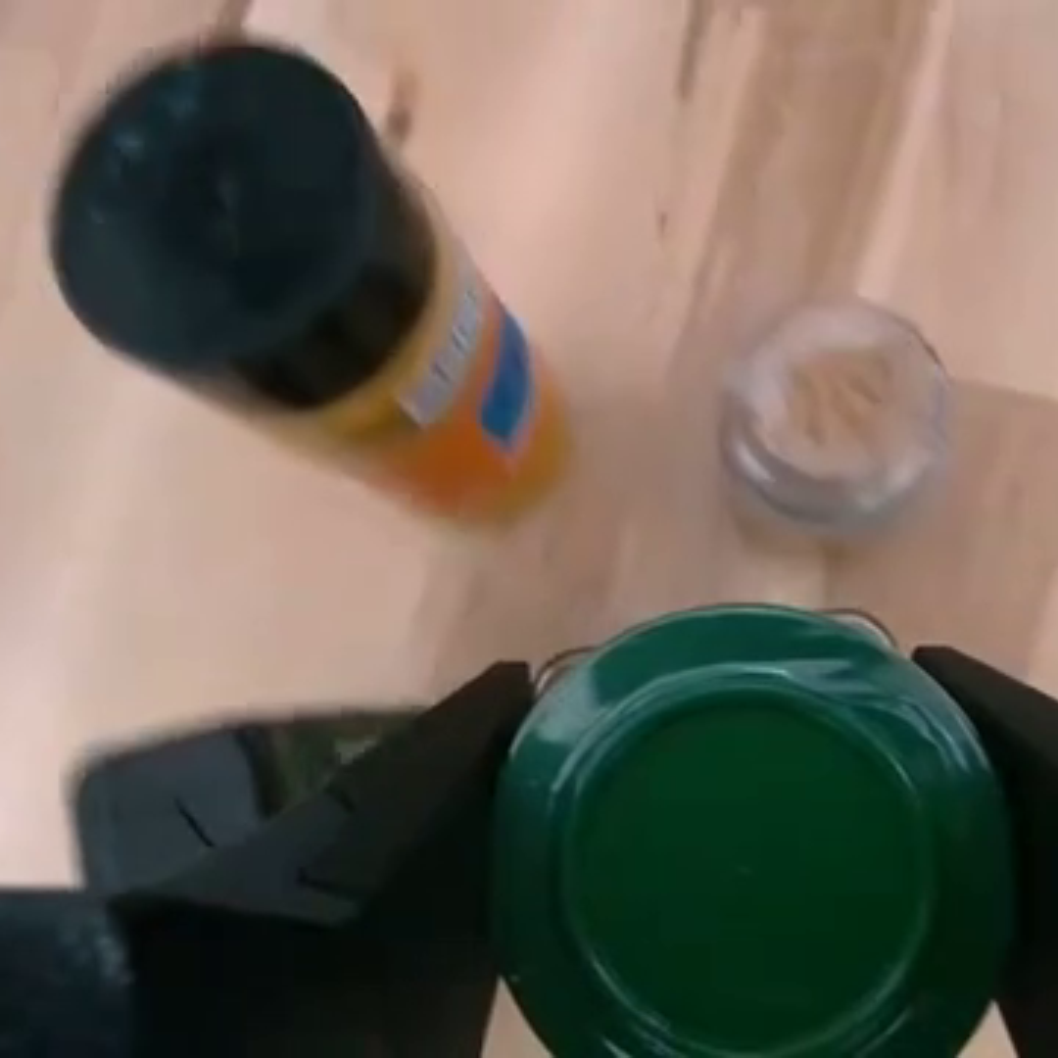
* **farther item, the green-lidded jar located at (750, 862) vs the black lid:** black lid
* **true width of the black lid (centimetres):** 4.3
